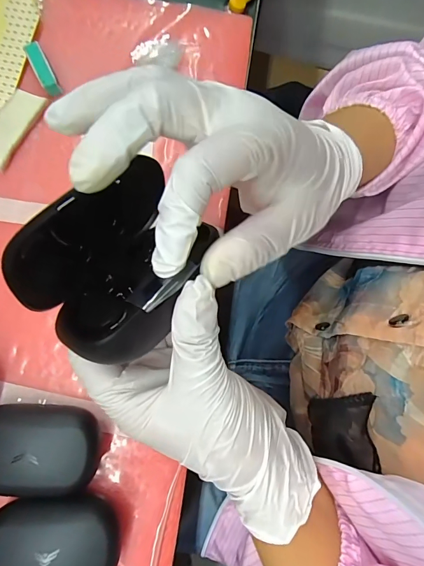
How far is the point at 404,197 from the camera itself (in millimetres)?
254

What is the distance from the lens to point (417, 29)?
0.816m

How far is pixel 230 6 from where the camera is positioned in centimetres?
34.4

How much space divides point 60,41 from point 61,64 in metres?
0.022

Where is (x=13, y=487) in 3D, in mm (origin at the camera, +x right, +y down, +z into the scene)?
(-129, 133, 234)

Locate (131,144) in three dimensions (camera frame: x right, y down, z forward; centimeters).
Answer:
(-3.0, -5.2, 13.6)

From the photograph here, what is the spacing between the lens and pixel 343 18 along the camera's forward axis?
79.8cm

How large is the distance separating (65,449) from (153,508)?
0.086m

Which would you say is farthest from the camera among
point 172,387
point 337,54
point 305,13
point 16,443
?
point 337,54

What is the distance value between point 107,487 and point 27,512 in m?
0.054

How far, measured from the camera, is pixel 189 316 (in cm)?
14.8

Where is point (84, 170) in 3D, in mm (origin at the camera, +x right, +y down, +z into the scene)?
(-47, -42, 133)

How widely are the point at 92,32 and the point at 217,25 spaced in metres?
0.114

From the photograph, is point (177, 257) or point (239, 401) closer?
point (177, 257)

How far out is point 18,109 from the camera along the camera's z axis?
0.299 meters

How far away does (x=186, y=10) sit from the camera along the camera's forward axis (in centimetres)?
33.3

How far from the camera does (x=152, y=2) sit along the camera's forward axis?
33.4 centimetres

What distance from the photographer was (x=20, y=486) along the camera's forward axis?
0.765 feet

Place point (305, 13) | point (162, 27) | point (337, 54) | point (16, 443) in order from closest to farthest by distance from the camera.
point (16, 443)
point (162, 27)
point (305, 13)
point (337, 54)

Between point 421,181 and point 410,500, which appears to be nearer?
point 410,500

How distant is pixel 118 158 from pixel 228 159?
0.042 meters

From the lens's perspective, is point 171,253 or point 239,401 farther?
point 239,401

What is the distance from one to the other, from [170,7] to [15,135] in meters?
0.185
